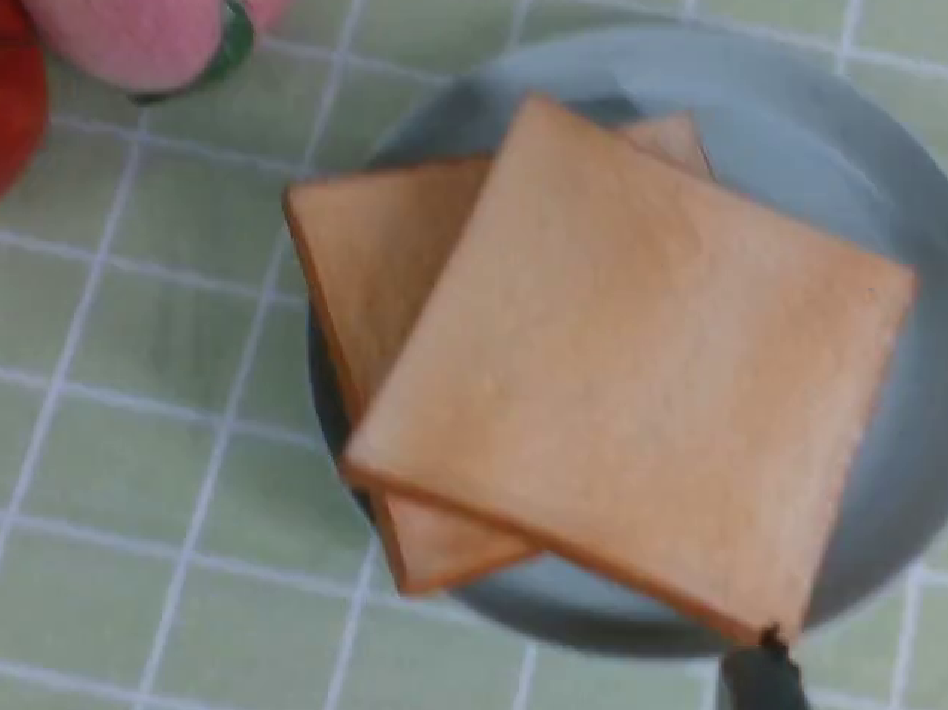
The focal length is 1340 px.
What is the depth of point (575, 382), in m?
0.33
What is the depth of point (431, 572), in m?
0.33
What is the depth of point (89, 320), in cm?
38.1
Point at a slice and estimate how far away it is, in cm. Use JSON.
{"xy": [621, 407], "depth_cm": 33.0}
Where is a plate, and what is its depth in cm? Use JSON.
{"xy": [807, 147], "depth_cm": 38.9}
